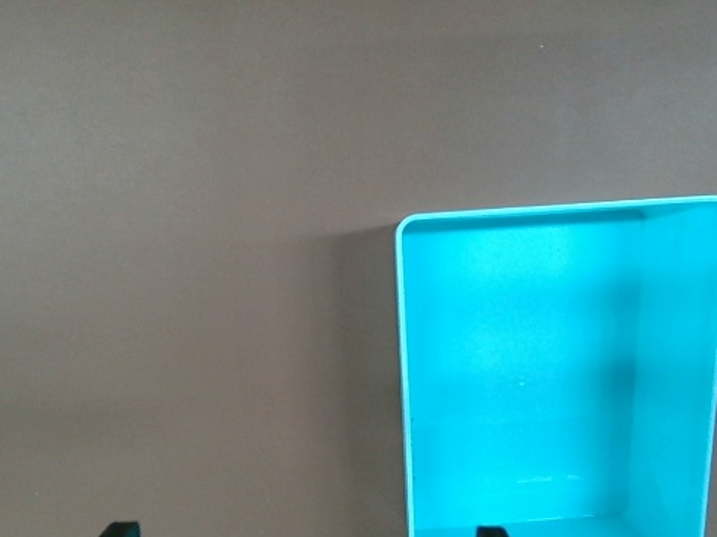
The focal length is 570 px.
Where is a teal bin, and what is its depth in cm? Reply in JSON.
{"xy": [561, 328], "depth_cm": 51.9}
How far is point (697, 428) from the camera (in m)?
0.46
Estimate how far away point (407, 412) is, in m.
0.43
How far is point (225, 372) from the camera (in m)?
0.52
